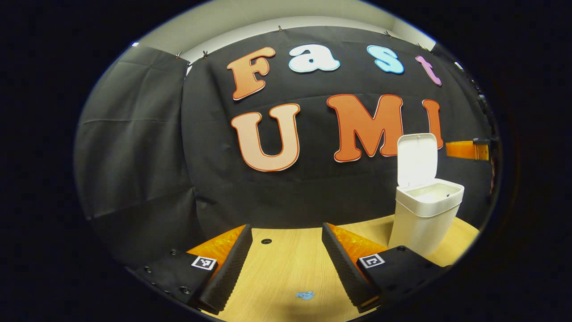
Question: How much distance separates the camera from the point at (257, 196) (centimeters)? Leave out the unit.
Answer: 66.8

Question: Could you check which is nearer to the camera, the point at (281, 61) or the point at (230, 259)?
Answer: point at (230, 259)

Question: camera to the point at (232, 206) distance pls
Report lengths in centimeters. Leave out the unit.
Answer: 67.6

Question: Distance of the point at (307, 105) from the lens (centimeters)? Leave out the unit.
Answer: 53.5

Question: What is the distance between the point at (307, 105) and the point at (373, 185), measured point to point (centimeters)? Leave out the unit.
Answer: 47.1

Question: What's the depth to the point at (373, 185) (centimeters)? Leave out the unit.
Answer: 52.0

